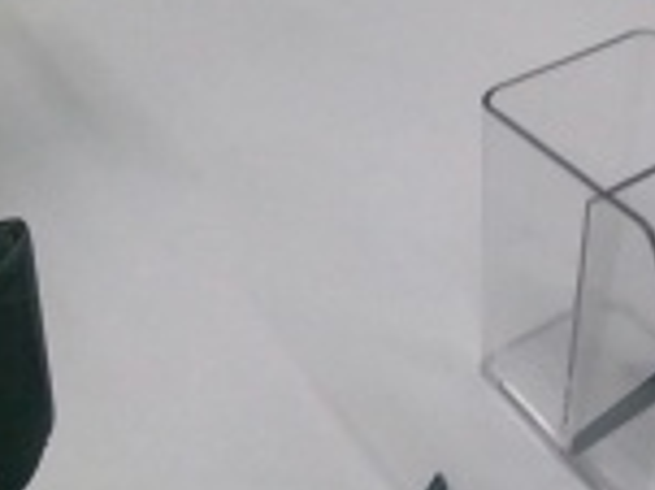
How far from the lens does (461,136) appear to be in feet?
1.295

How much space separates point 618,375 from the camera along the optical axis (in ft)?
0.735

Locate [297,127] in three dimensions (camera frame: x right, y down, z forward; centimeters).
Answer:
(-1.2, -5.1, 40.8)

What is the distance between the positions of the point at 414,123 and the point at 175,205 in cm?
10.6

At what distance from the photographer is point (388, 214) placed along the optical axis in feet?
1.183

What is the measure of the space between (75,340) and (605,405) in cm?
17.9

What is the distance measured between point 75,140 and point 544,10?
0.777ft

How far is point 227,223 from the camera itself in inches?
14.34

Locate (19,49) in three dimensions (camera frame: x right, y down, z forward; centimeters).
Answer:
(-15.0, -9.7, 47.5)

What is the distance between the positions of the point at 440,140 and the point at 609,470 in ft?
0.589

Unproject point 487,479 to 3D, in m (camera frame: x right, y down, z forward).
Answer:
(0.046, 0.067, 0.271)

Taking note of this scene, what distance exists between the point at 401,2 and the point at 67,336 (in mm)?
254

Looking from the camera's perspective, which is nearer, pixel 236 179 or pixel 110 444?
pixel 110 444

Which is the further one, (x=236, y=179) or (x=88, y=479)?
(x=236, y=179)

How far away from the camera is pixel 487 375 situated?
0.971ft

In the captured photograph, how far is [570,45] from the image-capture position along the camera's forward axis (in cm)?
44.1

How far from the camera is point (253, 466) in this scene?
28.2 centimetres

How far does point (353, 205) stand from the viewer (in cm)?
36.7

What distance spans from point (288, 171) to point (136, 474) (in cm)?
14.6

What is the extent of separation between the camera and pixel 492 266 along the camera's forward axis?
0.860ft
